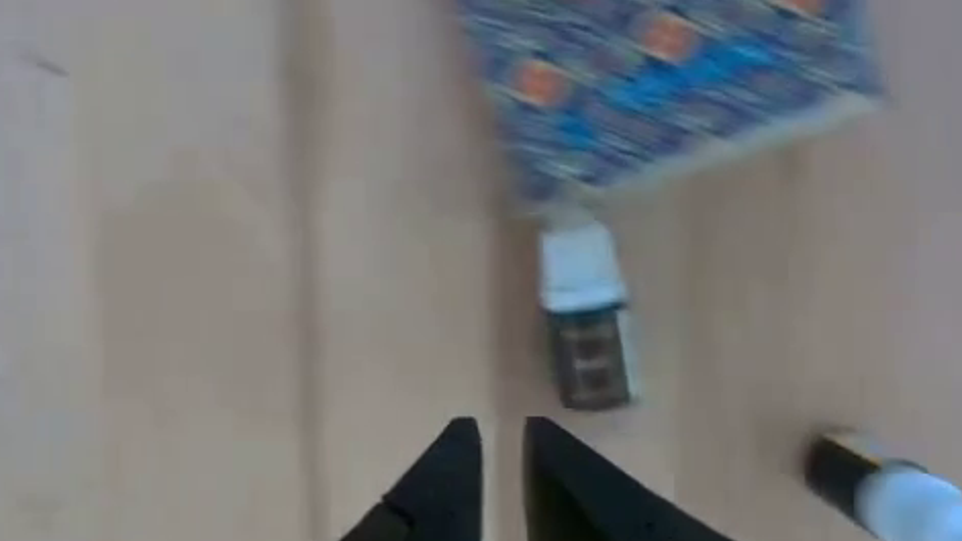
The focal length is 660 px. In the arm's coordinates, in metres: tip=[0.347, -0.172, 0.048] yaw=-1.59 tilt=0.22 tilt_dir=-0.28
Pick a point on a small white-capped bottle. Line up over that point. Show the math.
Small white-capped bottle: pixel (903, 503)
Going straight down, the gripper lands at: (465, 374)
Offset right in the image ≈ 0.087 m
Offset up in the image ≈ -0.021 m
Image right, in the arm's axes = (cos(yaw), sin(yaw)) = (cos(-1.59), sin(-1.59)) = (-0.019, -1.000)
Image up, in the arm's axes = (-sin(yaw), cos(yaw)) = (1.000, -0.019)
Move = offset right · image right + offset up · image up = 0.087 · (-0.019, -1.000) + (-0.021) · (1.000, -0.019) = (-0.023, -0.087) m
New position = tip + move = (0.347, -0.172) + (-0.023, -0.087) = (0.324, -0.259) m
Distance to move = √((-0.023)² + (-0.087)²) = 0.090 m
Lined up to begin with (within 0.02 m)? 0.090 ≥ 0.02, so no
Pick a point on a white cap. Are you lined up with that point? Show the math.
White cap: pixel (581, 266)
Going straight down, the gripper lands at: (465, 374)
Offset right in the image ≈ 0.025 m
Offset up in the image ≈ 0.026 m
Image right, in the arm's axes = (cos(yaw), sin(yaw)) = (cos(-1.59), sin(-1.59)) = (-0.019, -1.000)
Image up, in the arm's axes = (-sin(yaw), cos(yaw)) = (1.000, -0.019)
Move = offset right · image right + offset up · image up = 0.025 · (-0.019, -1.000) + 0.026 · (1.000, -0.019) = (0.026, -0.025) m
New position = tip + move = (0.347, -0.172) + (0.026, -0.025) = (0.373, -0.197) m
Distance to move = √(0.026² + (-0.025)²) = 0.036 m
Lined up (within 0.02 m)? 0.036 ≥ 0.02, so no
